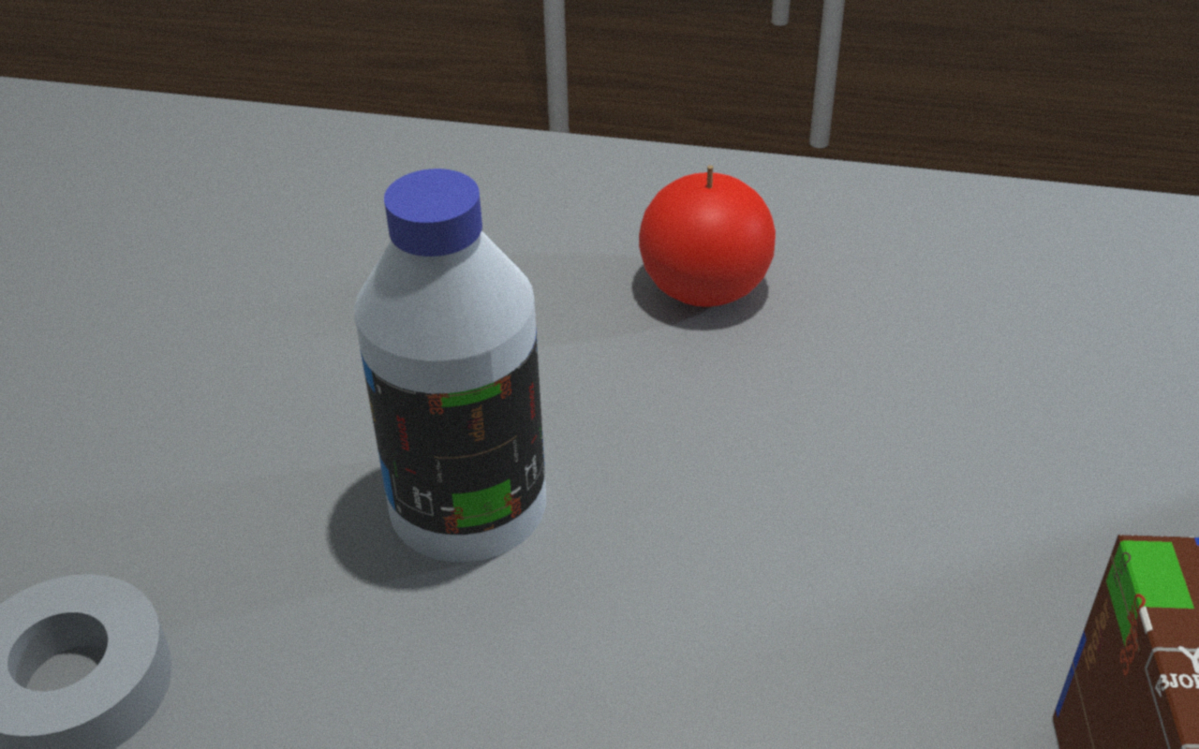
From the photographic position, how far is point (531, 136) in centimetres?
71.4

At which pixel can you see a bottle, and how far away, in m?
[452,375], 0.435 m

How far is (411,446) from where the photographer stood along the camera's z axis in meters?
0.459

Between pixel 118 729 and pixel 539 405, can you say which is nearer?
pixel 118 729

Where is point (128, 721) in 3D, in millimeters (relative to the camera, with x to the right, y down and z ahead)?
(-153, 113, 437)

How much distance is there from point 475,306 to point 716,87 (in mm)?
1736

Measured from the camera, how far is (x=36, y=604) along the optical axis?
45.9 cm

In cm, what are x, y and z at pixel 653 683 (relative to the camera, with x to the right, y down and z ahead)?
(1.8, 10.4, 45.4)

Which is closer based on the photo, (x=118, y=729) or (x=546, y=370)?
(x=118, y=729)

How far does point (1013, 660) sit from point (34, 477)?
1.232 ft

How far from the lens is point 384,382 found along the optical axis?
445mm

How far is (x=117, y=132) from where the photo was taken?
28.49 inches

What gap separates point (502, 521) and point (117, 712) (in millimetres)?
143

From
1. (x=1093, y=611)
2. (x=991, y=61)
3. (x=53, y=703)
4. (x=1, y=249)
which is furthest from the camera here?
(x=991, y=61)

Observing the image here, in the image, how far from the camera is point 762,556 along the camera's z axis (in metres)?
0.495

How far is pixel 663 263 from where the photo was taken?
1.892ft

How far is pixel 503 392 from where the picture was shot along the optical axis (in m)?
0.449

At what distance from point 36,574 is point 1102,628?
36.7cm
